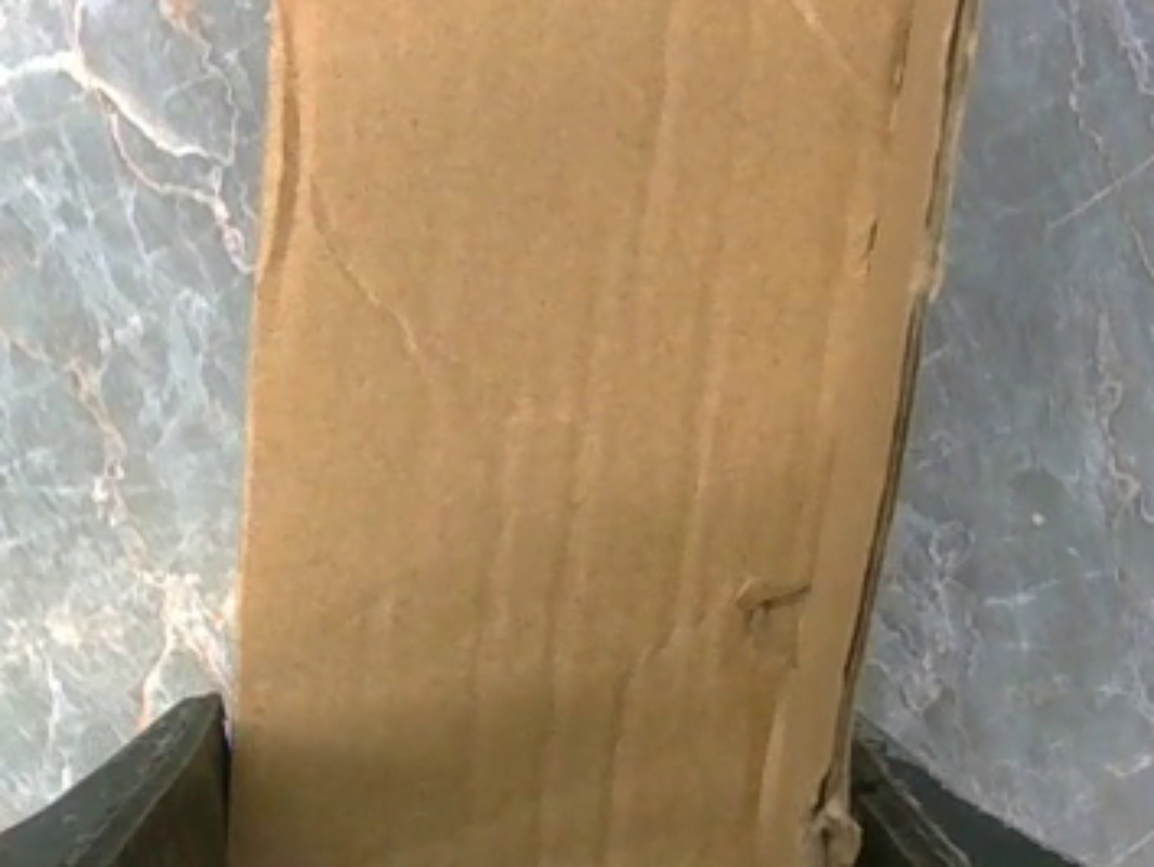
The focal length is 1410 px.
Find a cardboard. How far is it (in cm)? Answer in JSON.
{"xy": [621, 53], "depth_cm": 12.9}
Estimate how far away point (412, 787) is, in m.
0.143
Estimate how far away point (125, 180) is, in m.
0.304
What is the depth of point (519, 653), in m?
0.141
